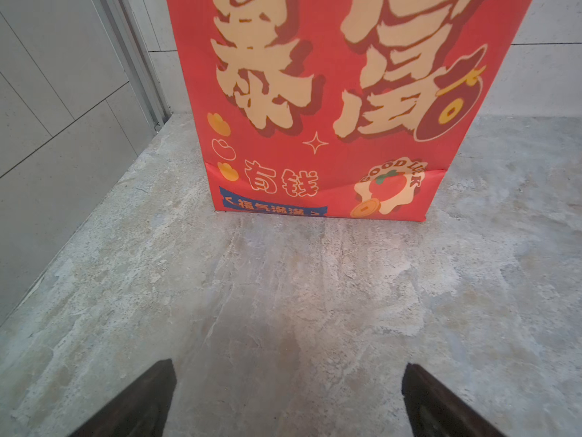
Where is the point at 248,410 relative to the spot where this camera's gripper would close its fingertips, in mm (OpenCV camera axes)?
(-23, 51, 47)

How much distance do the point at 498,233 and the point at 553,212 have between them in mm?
63

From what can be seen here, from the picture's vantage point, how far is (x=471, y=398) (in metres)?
0.137

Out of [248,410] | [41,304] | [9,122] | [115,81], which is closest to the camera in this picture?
[248,410]

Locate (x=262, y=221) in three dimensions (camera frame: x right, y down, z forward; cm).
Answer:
(-2.8, 0.4, 23.4)

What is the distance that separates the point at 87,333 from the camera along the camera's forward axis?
173 mm

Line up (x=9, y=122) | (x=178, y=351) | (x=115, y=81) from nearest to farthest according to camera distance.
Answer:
1. (x=178, y=351)
2. (x=9, y=122)
3. (x=115, y=81)

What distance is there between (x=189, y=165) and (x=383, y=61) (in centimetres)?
24.6

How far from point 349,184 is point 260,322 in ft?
0.415

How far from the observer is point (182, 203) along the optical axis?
26.1cm

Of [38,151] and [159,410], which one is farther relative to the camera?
[38,151]

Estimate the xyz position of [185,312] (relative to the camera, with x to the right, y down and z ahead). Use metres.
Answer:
(-0.080, 0.066, 0.180)

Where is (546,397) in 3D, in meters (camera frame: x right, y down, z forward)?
(0.147, 0.095, 0.136)

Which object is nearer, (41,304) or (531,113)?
(41,304)

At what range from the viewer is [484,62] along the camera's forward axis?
0.471ft

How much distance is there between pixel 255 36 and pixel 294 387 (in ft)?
0.642

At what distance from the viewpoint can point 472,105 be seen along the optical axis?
0.521 ft

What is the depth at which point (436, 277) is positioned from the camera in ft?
0.613

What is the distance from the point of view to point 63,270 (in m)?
0.214

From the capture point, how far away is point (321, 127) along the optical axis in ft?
0.579

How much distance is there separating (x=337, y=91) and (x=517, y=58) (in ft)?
1.179

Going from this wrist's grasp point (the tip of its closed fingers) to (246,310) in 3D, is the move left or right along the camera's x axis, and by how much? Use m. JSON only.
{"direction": "left", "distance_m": 0.032}

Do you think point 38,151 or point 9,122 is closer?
point 9,122

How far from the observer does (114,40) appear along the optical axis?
32.9cm

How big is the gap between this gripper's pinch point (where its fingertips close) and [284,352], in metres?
0.072

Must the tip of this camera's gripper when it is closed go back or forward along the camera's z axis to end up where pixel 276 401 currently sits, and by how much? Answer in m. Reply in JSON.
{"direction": "forward", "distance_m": 0.050}

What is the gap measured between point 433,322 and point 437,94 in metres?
0.139
